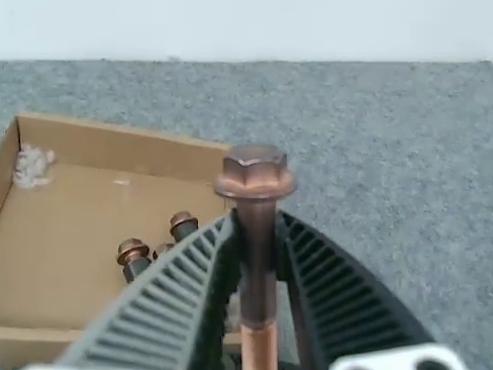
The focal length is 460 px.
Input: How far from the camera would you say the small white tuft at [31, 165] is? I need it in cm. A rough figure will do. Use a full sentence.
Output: The distance from the camera to the small white tuft at [31, 165] is 31cm.
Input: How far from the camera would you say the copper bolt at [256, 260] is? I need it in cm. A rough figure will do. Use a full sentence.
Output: The distance from the camera to the copper bolt at [256, 260] is 12cm.
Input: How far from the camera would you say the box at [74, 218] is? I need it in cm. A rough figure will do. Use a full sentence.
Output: The distance from the camera to the box at [74, 218] is 31cm.
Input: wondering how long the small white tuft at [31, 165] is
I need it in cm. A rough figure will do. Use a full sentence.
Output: Judging from the image, the small white tuft at [31, 165] is about 3cm long.
